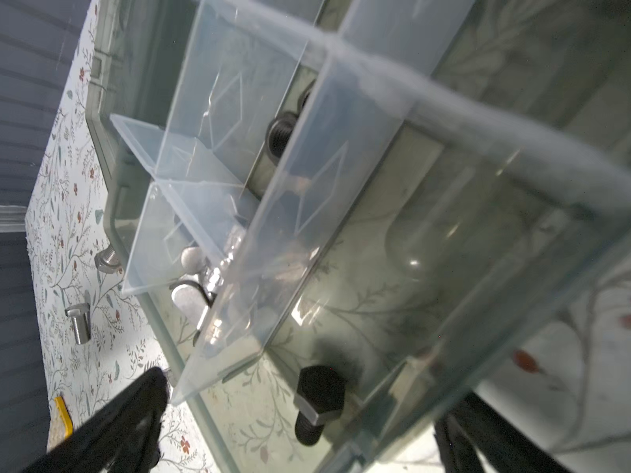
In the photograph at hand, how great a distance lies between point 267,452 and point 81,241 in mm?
377

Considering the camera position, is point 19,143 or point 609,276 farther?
point 19,143

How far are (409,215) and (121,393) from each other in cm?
11.4

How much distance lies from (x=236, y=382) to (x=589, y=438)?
17.0cm

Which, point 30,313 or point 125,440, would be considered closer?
point 125,440

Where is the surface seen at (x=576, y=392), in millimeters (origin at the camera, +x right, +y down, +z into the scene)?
(80, 45, 89)

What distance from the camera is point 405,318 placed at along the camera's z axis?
0.116m

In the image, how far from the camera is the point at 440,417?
9.3 cm

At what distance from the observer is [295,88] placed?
13.6 cm

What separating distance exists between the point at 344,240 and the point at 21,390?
84.3cm

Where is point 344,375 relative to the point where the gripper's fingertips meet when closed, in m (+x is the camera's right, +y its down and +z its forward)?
(0.022, 0.016, 0.039)

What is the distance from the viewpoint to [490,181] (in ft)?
0.318

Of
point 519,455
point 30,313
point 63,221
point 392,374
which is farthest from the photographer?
point 30,313

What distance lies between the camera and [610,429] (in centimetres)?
8.6

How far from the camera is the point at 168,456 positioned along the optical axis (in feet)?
0.791

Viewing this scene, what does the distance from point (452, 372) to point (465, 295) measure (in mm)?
26

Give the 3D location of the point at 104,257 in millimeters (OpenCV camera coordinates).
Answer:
(-217, 20, 258)

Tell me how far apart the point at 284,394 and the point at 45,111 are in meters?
0.619

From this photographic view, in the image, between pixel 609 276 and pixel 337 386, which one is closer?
pixel 609 276

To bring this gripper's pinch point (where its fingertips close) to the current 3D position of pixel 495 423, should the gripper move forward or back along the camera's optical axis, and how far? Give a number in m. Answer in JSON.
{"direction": "back", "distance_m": 0.022}

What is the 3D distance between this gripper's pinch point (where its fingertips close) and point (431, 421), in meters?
0.050

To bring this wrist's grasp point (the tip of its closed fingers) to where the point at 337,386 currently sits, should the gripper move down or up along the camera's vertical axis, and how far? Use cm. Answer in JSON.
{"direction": "down", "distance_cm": 1.9}

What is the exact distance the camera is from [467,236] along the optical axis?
10.2cm

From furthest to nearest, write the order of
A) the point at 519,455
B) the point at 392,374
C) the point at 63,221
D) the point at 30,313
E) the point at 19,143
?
the point at 30,313
the point at 19,143
the point at 63,221
the point at 392,374
the point at 519,455

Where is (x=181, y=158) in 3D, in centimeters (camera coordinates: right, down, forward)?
(-6.2, -3.4, 11.7)

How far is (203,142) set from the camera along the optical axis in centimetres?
12.3

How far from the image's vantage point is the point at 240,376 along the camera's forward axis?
7.01 inches
